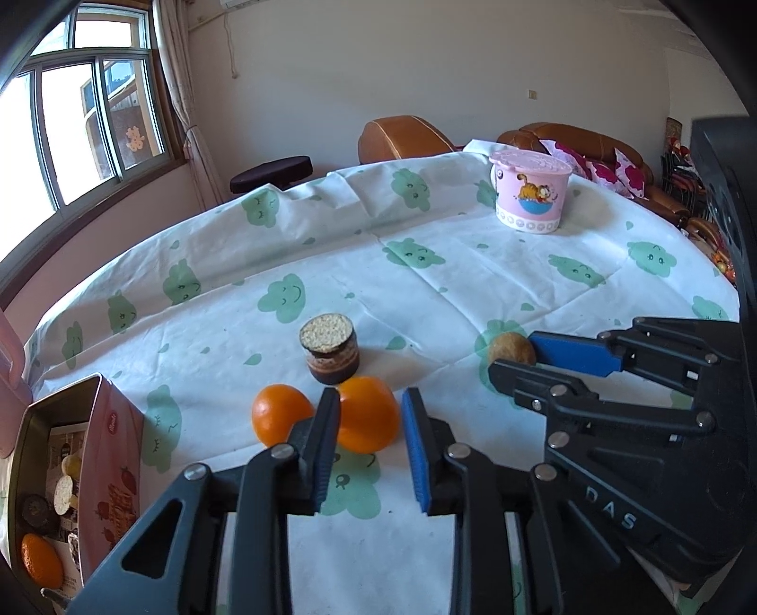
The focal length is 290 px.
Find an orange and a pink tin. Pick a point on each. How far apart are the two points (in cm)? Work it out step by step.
Orange: pixel (369, 426), depth ≈ 12.2 cm
Pink tin: pixel (529, 182), depth ≈ 24.6 cm
Difference across the image ≈ 25.8 cm
Depth difference = 24.6 - 12.2 = 12.4 cm
Total distance = sqrt(difference across the image^2 + depth difference^2) = sqrt(25.8^2 + 12.4^2) = 28.6 cm
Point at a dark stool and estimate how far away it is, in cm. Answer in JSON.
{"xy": [285, 171], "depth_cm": 163.7}
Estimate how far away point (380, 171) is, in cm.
32.4
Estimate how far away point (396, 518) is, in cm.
10.9
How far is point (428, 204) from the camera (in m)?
0.321
